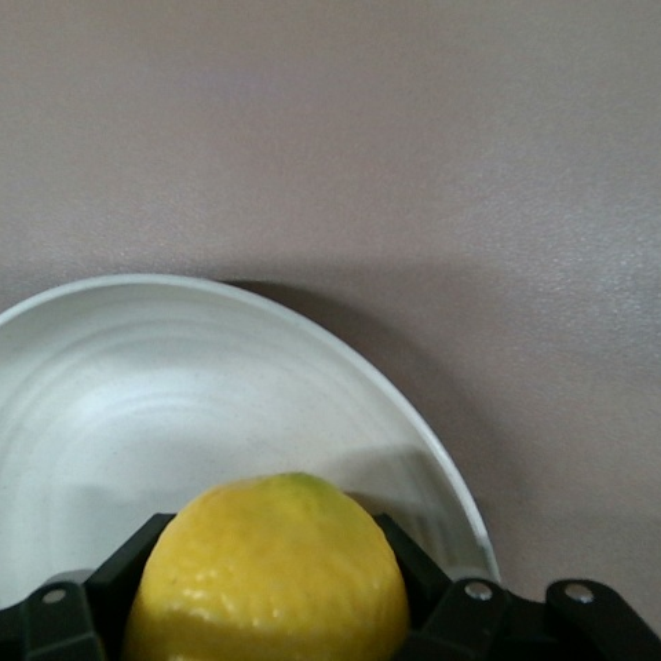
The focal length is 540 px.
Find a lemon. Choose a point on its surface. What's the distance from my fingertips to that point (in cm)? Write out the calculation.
Where the fingertips would meet: at (274, 526), depth ≈ 16.4 cm
Lemon: at (273, 568), depth ≈ 10.9 cm
Forward = object depth − fingertip depth = 10.9 − 16.4 = -5.5 cm
Right of the fingertips ≈ 0.3 cm
Down from the fingertips ≈ -1.1 cm
Distance = √(forward² + right² + down²) = √((-5.5)² + 0.3² + (-1.1)²) = 5.6 cm
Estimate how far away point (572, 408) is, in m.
0.150
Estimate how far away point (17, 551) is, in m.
0.189
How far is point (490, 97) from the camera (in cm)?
14.8
